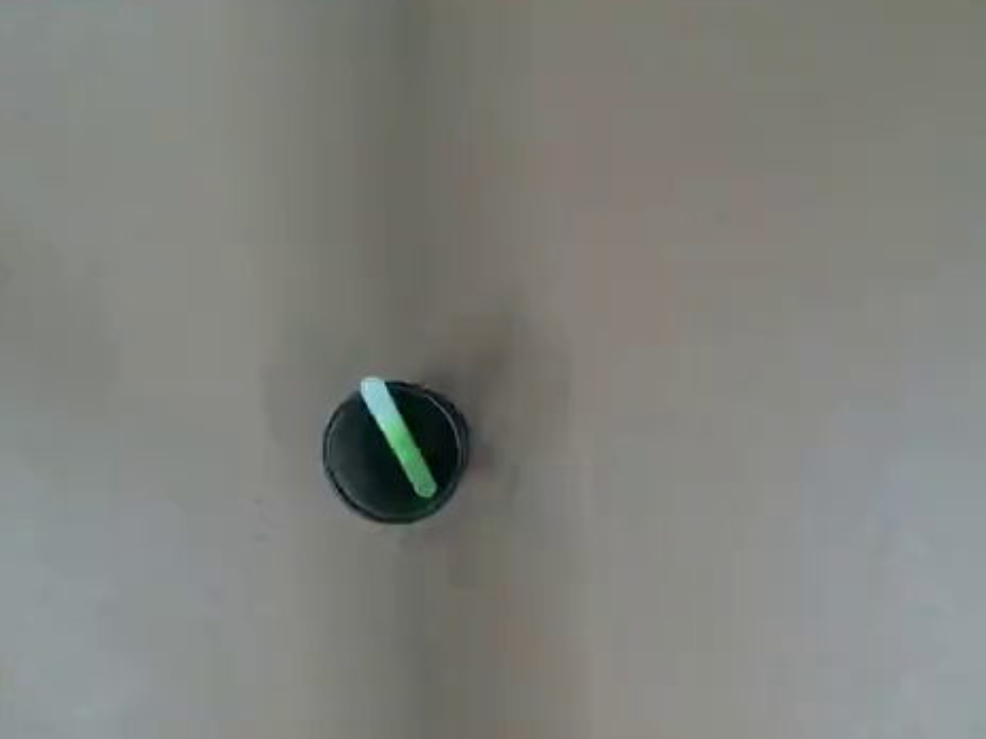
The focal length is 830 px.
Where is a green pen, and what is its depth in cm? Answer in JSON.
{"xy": [379, 398], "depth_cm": 48.8}
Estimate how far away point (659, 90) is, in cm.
57.9
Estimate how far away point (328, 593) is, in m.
0.62
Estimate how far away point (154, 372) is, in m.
0.61
